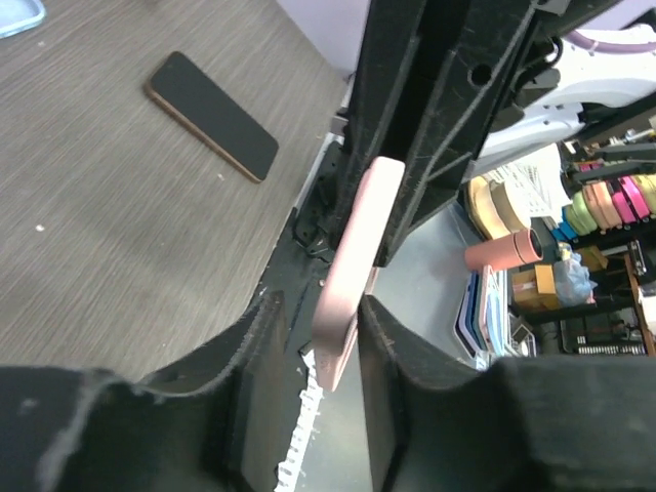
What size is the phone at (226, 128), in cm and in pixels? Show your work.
True size ≈ 16.0 cm
Endpoints: (158, 68), (269, 167)
Size in the image = √((269 − 158)² + (167 − 68)²) = 149 px
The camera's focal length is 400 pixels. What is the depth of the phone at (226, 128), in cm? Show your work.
Distance = focal length × true size / size in the image = 400 × 16.0 / 149 = 43.0 cm
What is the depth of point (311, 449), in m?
0.425
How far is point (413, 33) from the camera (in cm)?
15.5
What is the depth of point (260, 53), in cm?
56.4
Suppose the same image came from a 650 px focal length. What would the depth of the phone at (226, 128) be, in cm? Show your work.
Distance = focal length × true size / size in the image = 650 × 16.0 / 149 = 69.8 cm
